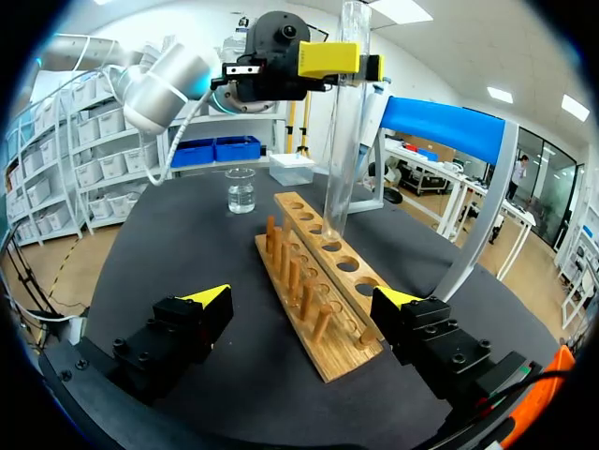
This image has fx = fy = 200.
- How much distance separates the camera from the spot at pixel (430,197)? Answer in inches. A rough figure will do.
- It's roughly 115 in from the lens.
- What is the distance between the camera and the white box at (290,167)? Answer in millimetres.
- Roughly 534 mm.
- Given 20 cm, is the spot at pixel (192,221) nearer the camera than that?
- No
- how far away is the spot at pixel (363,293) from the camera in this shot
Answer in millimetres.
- Close to 246 mm.
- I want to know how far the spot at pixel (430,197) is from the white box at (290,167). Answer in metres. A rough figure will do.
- About 3.30 m apart.
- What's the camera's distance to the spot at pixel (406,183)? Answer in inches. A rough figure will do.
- About 119 in from the camera.
